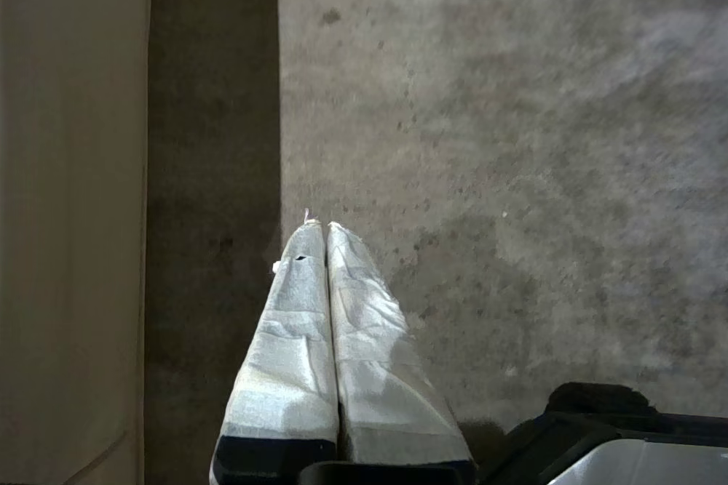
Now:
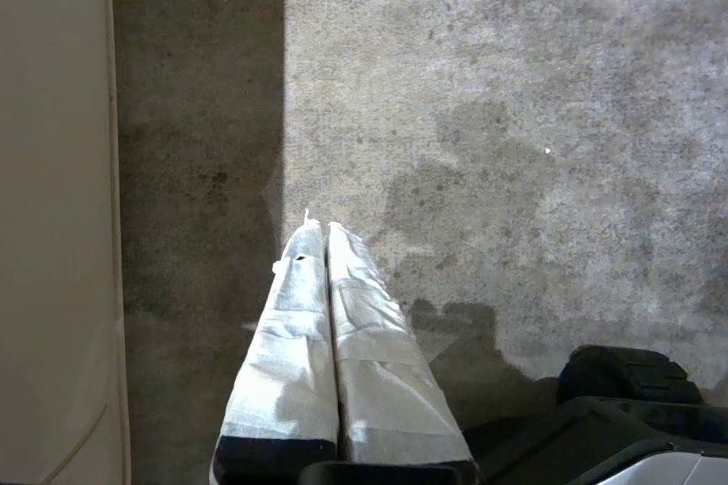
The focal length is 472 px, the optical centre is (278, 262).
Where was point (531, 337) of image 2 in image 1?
[511, 380]
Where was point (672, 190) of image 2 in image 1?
[614, 246]
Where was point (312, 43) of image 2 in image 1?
[303, 134]
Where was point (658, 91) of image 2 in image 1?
[588, 166]
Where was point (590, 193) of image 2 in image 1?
[545, 249]
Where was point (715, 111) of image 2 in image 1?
[637, 181]
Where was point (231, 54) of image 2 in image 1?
[237, 143]
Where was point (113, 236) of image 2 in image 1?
[140, 279]
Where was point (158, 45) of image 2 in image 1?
[176, 136]
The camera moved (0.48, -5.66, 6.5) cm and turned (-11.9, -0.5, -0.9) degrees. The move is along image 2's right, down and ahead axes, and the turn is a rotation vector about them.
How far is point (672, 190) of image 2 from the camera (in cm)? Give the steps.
Same point in image 1: (614, 246)
Lens distortion: small
Without the rotation = (614, 246) rotated by (11.9, 0.5, 0.9) degrees = (631, 151)
Disparity in x = 631 - 672 = -41 px
Pixels from centre = 631 - 278 = 353 px
Depth = (focal length * move right - pixels from centre * move ahead) / disparity = (472 * 0.48 - 353 * 6.5) / (-41) = (226.56 - 2294.5) / (-41) = -2067.94 / (-41) = 50.4 cm
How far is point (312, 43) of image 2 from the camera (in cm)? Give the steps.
Same point in image 1: (303, 134)
Lens distortion: small
Without the rotation = (303, 134) rotated by (11.9, 0.5, 0.9) degrees = (312, 21)
Disparity in y = 21 - 43 = -22 px
Pixels from centre = 21 - 262 = -241 px
Depth = (focal length * move down - pixels from centre * move ahead) / disparity = (472 * (-5.66) - (-241) * 6.5) / (-22) = (-2671.52 - (-1566.5)) / (-22) = -1105.02 / (-22) = 50.2 cm
